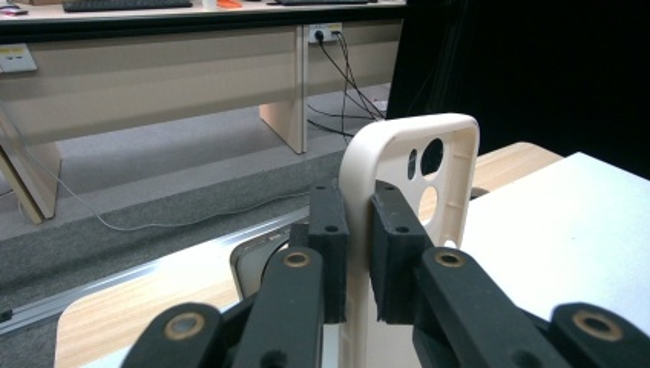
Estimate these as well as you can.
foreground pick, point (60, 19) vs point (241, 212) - Point (60, 19).
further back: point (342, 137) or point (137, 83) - Point (342, 137).
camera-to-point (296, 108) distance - 1.7 metres.
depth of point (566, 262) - 0.4 metres.
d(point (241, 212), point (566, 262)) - 1.3 metres.
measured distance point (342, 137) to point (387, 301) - 2.0 metres.
